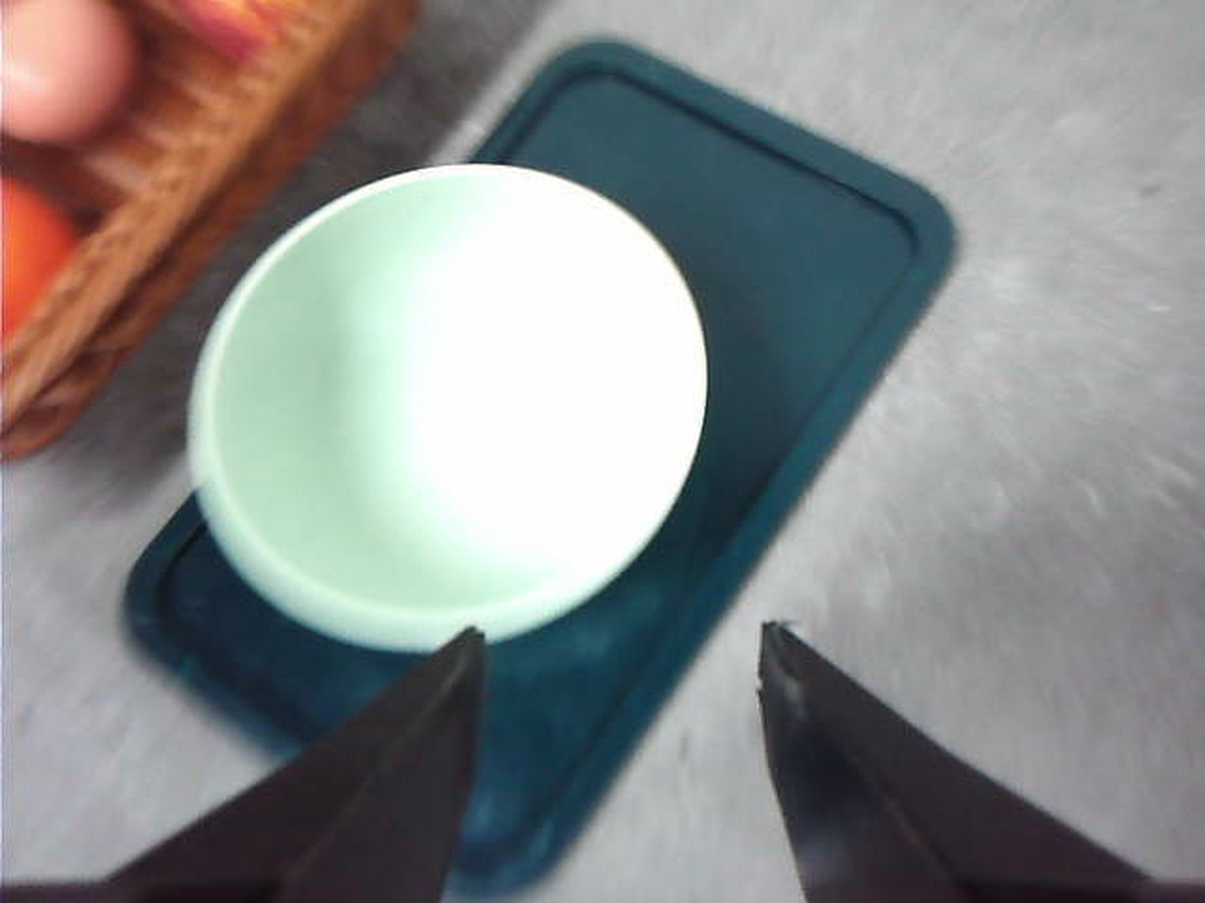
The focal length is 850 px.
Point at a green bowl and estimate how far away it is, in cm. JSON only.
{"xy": [449, 390], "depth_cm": 27.1}
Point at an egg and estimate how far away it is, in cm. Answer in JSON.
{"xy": [68, 47], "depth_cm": 29.4}
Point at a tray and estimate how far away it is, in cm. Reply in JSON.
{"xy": [814, 254], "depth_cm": 28.5}
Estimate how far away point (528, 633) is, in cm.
25.7
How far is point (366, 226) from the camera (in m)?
0.24
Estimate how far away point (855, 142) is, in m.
0.30
